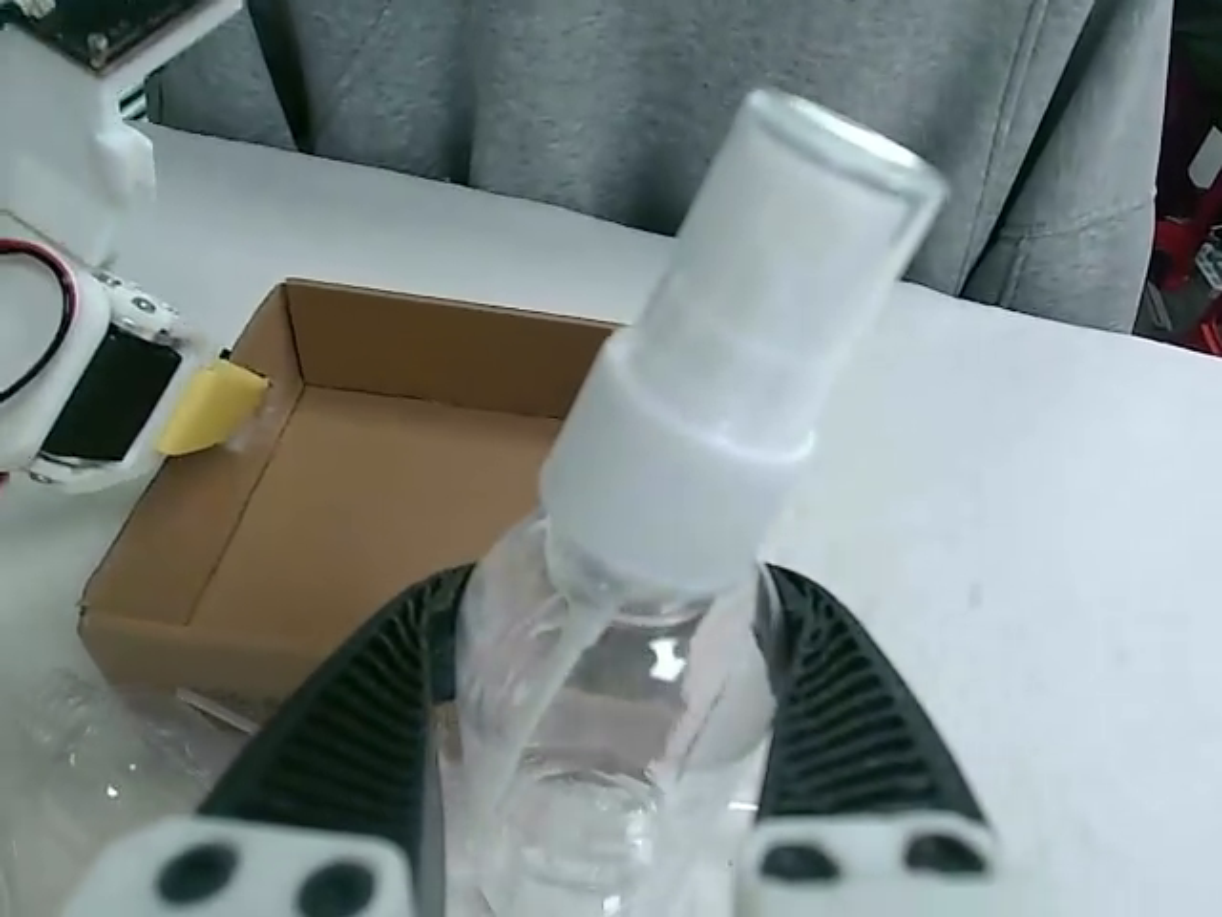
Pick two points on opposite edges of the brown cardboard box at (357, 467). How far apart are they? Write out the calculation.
True size ≈ 16.0 cm
Opposite edges: (216, 695), (459, 304)
Size in pixels = √((459 - 216)² + (695 - 304)²) = 460 px
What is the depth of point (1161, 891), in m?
0.258
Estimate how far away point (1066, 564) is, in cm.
34.5
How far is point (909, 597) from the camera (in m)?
0.325
